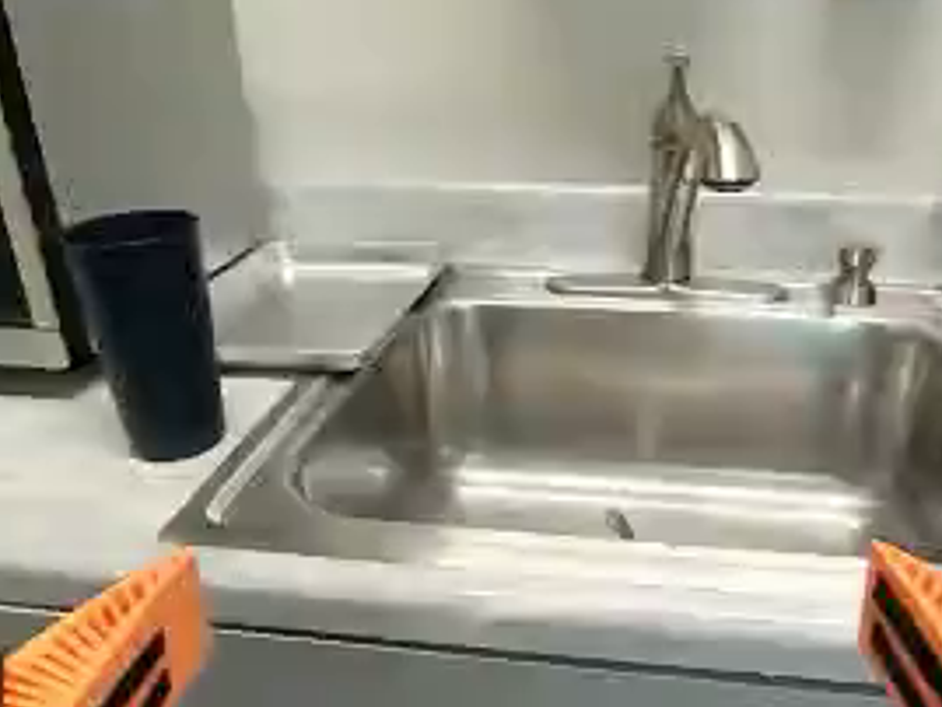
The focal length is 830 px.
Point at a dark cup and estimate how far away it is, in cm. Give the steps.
Pixel: (138, 267)
Endpoints: (129, 216), (164, 458)
Span in pixels = √((164 - 129)² + (458 - 216)²) = 245 px
True span ≈ 17.5 cm
Depth = focal length × true span / span in pixels = 830 × 17.5 / 245 = 59.3 cm
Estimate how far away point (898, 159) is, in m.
0.907
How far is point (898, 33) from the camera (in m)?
0.852
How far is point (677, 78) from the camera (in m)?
0.803
